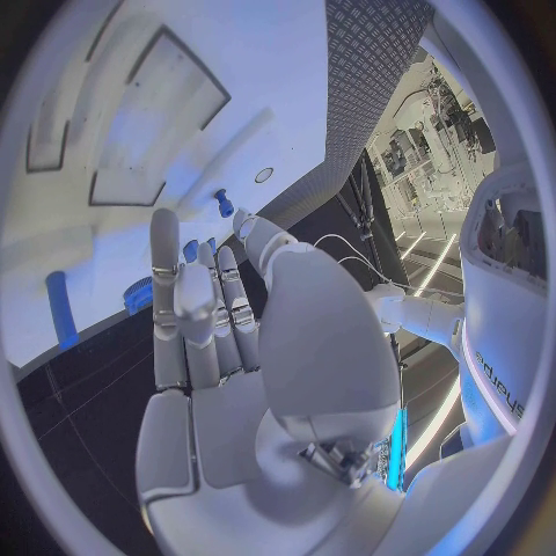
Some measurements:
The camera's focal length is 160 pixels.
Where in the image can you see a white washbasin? This photo doesn't show any white washbasin.
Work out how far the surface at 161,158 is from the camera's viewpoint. I'd say 0.055 m.
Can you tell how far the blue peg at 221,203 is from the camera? I'd say 0.131 m.
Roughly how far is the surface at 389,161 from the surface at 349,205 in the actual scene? They're about 3.370 m apart.
